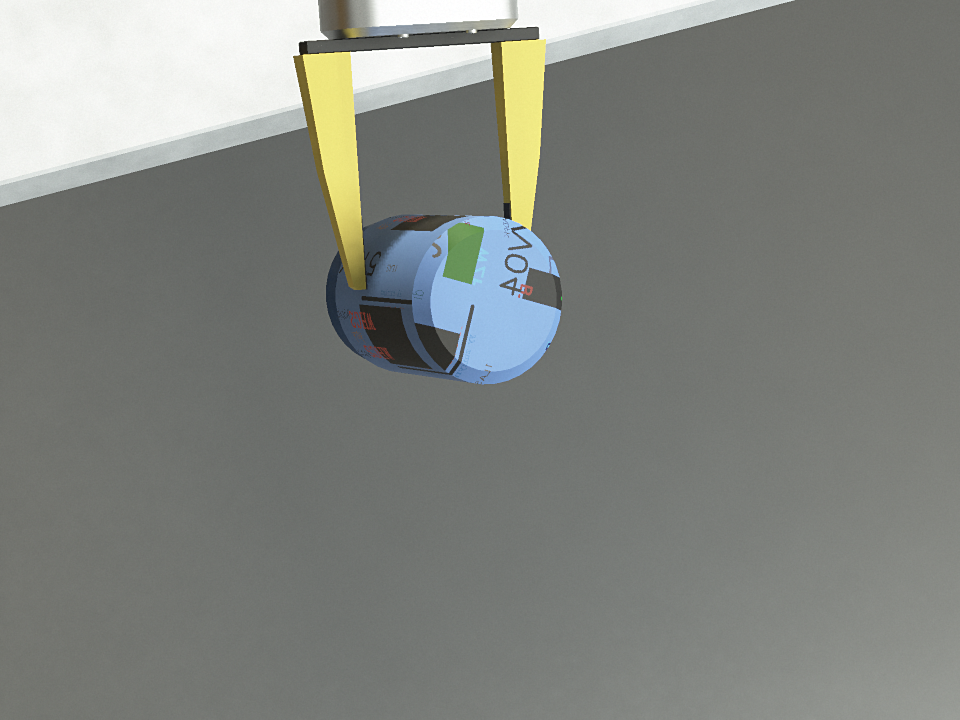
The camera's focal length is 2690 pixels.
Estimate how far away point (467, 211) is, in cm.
263.9
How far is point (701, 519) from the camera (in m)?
2.511
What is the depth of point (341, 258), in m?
1.207
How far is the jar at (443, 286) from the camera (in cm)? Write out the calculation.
Actual size ~ 7.2 cm
Opposite edges: (441, 378), (446, 215)
Size in pixels = sqrt((446 - 441)**2 + (378 - 215)**2) = 163 px
Depth = focal length * actual size / size in pixels = 2690 * 7.2 / 163 = 118.8 cm
